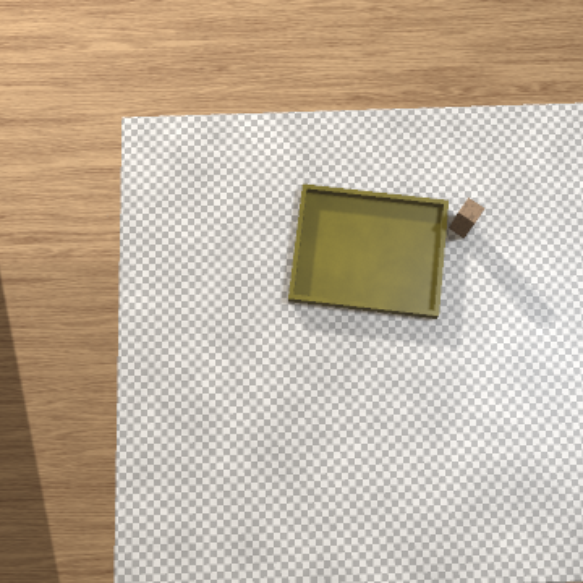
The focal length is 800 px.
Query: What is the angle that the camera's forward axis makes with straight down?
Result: Around 12°
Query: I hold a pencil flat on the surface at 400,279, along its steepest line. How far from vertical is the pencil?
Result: Around 90°
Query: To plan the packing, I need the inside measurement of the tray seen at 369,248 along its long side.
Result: Around 18 centimeters
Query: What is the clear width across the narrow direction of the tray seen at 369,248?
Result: Around 14 centimeters
